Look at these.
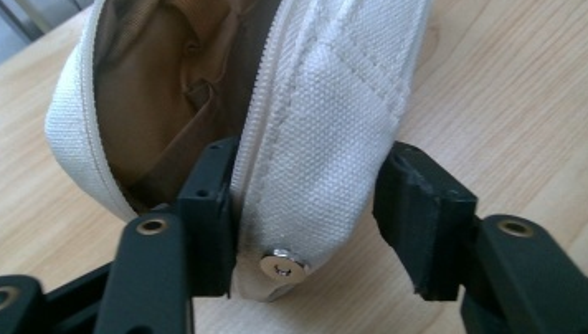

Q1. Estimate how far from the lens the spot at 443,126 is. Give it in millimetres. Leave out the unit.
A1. 178

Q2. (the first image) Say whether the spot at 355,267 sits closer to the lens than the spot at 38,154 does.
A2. yes

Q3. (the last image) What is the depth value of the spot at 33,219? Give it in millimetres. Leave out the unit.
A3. 193

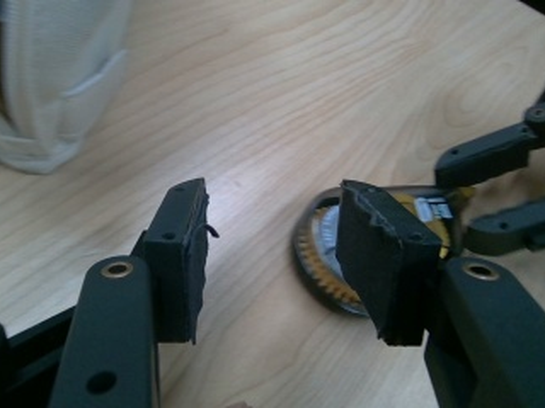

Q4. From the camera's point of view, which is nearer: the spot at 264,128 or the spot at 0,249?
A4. spot at 0,249

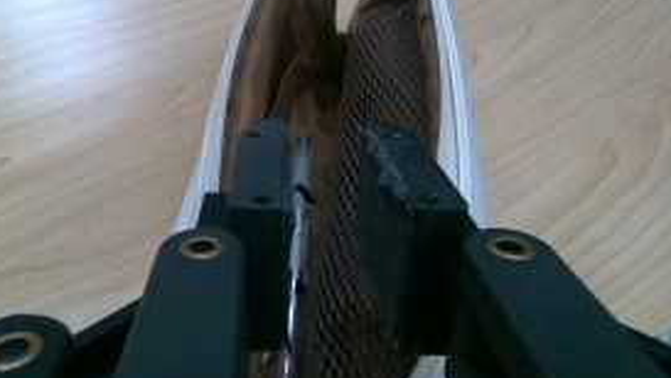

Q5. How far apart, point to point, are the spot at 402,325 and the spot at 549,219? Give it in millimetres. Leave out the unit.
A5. 229

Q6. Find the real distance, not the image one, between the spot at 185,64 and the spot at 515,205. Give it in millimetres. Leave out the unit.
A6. 198

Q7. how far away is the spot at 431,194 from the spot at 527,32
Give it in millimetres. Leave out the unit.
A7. 343

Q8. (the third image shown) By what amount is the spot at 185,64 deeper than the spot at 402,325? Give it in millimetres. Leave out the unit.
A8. 215

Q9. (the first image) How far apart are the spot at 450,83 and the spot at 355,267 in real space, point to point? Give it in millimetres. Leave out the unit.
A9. 109

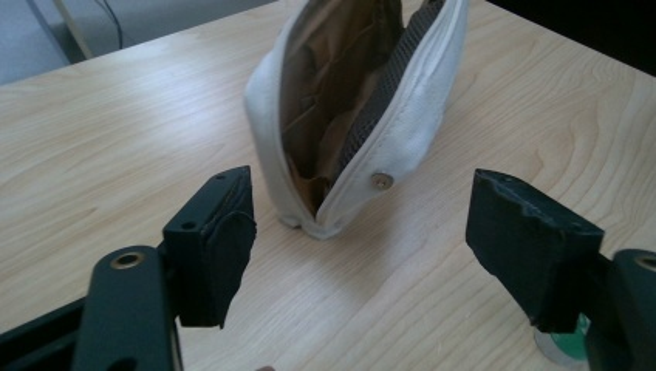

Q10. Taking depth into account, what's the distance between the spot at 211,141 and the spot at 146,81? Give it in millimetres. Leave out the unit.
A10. 109

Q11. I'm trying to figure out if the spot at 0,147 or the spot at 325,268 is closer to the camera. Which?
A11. spot at 325,268

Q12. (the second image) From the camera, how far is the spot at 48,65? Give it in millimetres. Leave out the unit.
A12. 88

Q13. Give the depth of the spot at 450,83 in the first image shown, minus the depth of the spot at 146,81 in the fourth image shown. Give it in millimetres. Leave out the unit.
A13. -123

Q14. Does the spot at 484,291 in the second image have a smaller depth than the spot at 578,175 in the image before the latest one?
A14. yes

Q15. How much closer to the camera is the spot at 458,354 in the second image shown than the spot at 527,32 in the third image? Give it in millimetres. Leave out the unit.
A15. 316

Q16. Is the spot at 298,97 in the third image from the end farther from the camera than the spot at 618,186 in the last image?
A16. no

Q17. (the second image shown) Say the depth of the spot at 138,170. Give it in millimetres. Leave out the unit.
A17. 140

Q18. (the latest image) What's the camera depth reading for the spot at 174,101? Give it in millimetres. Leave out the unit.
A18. 297

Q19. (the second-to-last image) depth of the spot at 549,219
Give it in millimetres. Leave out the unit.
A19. 292

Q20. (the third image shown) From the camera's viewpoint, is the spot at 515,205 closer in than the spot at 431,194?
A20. no

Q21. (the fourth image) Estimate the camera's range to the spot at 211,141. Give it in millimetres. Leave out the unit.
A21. 268

